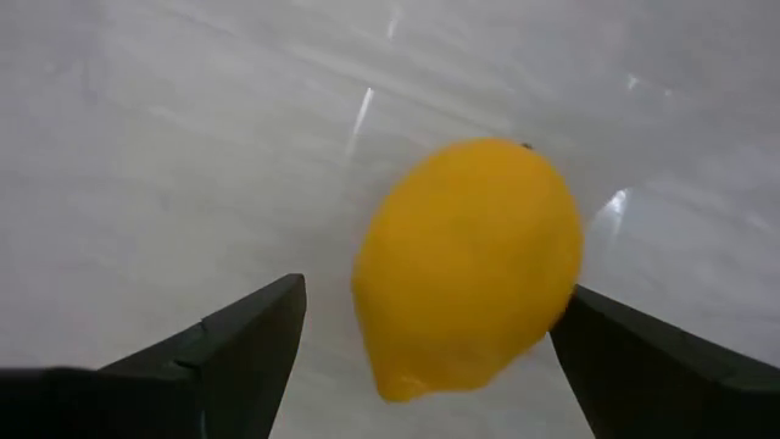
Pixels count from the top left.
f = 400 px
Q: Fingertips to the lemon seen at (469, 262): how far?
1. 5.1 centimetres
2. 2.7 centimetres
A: 2. 2.7 centimetres
